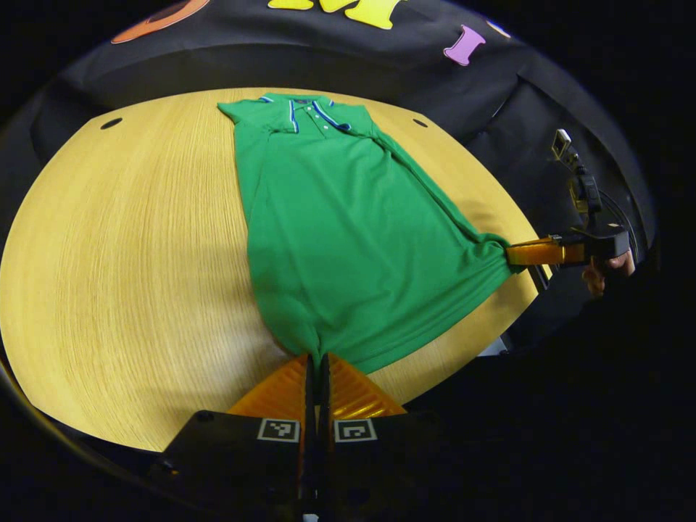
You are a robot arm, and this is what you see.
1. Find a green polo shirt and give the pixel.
337,232
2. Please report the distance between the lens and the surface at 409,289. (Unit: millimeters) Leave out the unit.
214
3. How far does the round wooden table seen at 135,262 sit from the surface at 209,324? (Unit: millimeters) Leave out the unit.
96
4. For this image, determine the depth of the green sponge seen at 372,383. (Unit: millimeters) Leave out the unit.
Not in view
